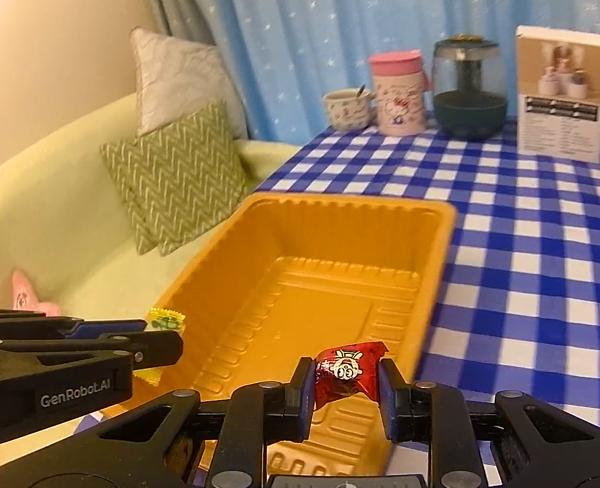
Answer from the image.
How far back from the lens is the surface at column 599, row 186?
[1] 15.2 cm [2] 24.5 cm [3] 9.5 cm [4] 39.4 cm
4
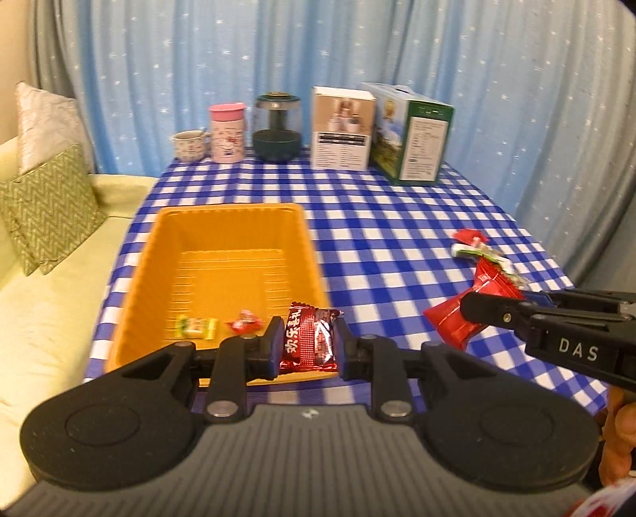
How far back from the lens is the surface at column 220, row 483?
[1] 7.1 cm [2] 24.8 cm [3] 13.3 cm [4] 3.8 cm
4
